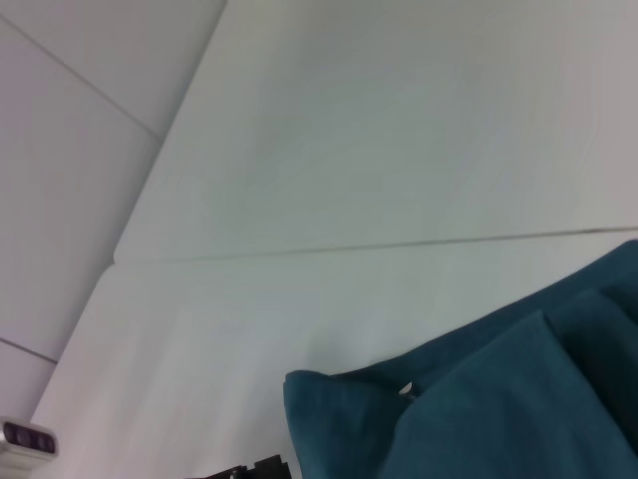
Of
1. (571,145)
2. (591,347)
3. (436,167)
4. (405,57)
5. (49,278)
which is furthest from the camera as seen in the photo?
(49,278)

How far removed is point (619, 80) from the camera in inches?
19.15

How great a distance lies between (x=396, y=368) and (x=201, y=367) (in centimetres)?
24.8

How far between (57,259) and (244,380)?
1.436 feet

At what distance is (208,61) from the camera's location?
3.453 feet

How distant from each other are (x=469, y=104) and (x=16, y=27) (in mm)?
662

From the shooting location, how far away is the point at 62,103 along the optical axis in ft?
2.966

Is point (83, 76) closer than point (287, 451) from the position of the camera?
No

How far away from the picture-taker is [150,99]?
1010 mm

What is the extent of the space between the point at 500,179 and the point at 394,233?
0.351 feet

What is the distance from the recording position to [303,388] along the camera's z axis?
1.554 feet

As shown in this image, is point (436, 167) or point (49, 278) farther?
point (49, 278)

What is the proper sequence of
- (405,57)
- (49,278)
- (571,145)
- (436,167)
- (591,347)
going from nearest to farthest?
(591,347), (571,145), (436,167), (405,57), (49,278)

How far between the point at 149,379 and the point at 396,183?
36.1 cm

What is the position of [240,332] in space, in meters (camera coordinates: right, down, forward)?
(-0.088, 0.095, 0.631)

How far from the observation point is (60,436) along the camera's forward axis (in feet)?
2.478

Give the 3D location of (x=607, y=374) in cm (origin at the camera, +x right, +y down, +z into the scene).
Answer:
(17.4, 8.2, 37.5)

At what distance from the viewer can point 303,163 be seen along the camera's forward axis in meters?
0.714

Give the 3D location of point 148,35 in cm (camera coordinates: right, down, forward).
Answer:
(-29.5, -34.4, 101.4)

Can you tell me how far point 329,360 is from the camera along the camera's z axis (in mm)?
533

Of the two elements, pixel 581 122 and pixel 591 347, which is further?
pixel 581 122

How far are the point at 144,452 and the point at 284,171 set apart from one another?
35.0 cm

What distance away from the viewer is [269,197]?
2.376ft
